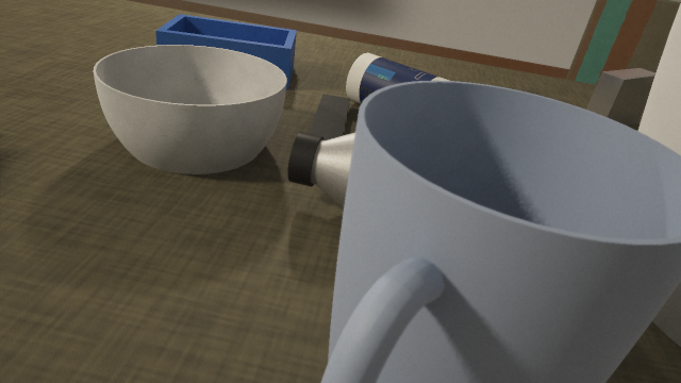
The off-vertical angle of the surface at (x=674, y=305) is 12 deg.
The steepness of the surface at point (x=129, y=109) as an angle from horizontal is 87 deg.
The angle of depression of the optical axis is 31 deg.
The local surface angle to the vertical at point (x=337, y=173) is 15 deg.
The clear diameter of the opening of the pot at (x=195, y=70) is 11.6 cm.
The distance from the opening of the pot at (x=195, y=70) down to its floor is 4.4 cm.
